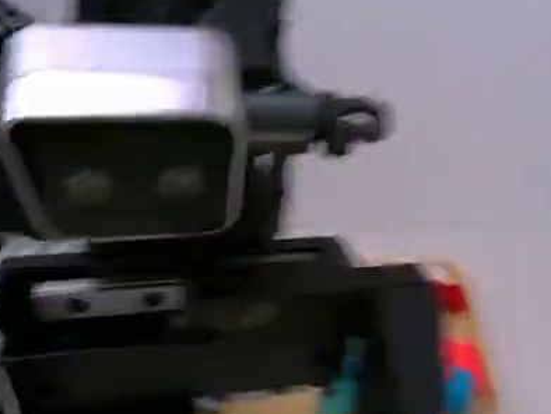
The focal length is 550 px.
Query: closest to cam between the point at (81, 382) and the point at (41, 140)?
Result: The point at (41, 140).
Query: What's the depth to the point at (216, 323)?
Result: About 15.0 cm.
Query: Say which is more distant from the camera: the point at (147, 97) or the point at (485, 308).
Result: The point at (485, 308).
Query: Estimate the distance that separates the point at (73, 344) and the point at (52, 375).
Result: About 1.0 cm.
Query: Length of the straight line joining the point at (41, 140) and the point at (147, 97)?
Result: About 2.1 cm.
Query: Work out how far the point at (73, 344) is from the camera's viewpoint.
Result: About 15.6 cm.
